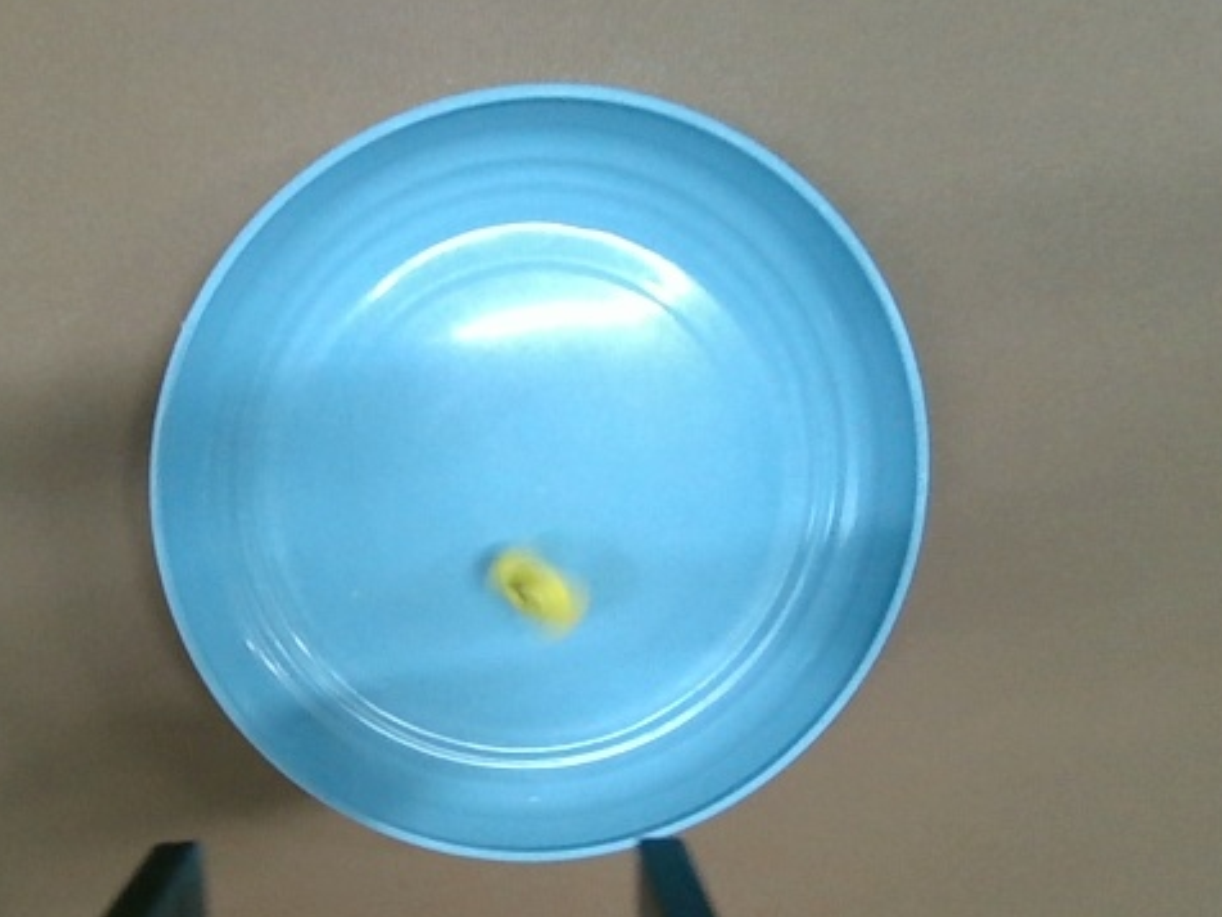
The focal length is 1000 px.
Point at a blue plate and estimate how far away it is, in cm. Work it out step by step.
Position in the image: (550, 324)
Endpoints: (152, 472), (928, 472)
Apparent span = 928 − 152 = 776 px
True span ≈ 19.6 cm
Distance = focal length × true span / apparent span = 1000 × 19.6 / 776 = 25.3 cm
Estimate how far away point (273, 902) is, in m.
0.288
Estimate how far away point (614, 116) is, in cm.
23.6
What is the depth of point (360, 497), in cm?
26.3
